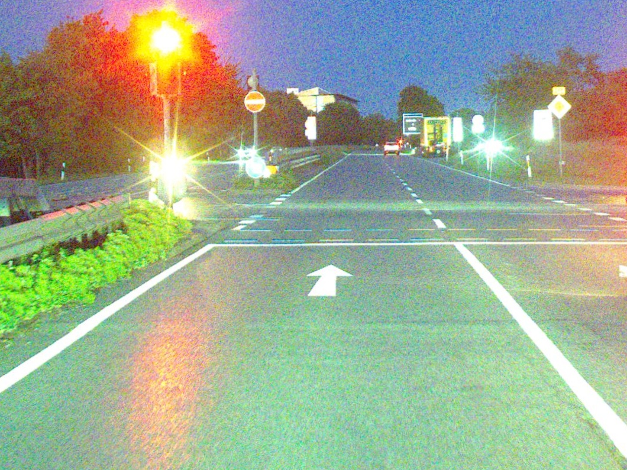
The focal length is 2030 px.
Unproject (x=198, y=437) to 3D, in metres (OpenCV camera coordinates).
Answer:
(-0.59, 1.03, 10.45)

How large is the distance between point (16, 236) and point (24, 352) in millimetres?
3529

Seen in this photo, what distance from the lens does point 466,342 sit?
50.0 feet

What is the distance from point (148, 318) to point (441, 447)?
730cm

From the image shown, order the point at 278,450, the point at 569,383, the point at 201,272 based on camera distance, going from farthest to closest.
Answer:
the point at 201,272, the point at 569,383, the point at 278,450

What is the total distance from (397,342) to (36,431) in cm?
502

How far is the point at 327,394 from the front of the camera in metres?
12.3

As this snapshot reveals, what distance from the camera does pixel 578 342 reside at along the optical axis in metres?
15.2

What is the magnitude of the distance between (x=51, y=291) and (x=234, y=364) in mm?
3500

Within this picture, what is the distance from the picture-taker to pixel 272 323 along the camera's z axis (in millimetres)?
16716

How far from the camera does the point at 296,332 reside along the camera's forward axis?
1606 cm

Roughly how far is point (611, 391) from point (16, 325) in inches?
206

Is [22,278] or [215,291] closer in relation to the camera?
[22,278]

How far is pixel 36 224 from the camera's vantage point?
1893 cm

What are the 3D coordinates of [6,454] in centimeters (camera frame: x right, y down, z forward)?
(-149, 106, 993)

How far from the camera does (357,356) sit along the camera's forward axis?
14238 mm

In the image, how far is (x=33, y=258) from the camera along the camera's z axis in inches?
743

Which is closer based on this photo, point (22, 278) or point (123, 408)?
point (123, 408)

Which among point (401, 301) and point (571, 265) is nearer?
point (401, 301)

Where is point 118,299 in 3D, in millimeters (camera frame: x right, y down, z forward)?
(-1840, 601, 19217)

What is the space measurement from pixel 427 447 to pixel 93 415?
2.20 meters

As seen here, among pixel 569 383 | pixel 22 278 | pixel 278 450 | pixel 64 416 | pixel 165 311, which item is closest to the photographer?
pixel 278 450

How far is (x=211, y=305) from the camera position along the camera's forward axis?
60.5ft
